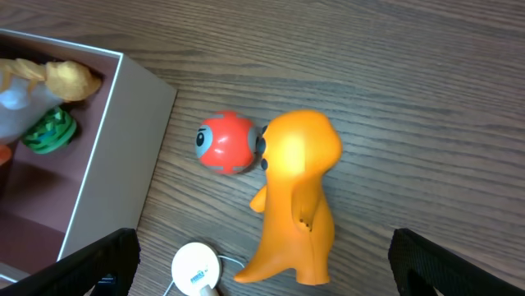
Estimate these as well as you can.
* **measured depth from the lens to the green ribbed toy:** 276 mm.
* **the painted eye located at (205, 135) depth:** 228 mm.
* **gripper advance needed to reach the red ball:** 137 mm.
